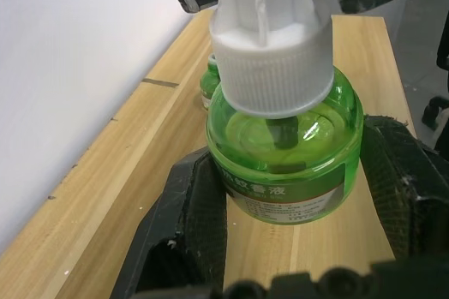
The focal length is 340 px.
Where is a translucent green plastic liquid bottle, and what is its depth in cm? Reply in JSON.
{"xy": [289, 169], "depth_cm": 7.7}
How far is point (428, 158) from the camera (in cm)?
7.1
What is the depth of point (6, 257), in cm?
19.4
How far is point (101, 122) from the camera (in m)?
0.317
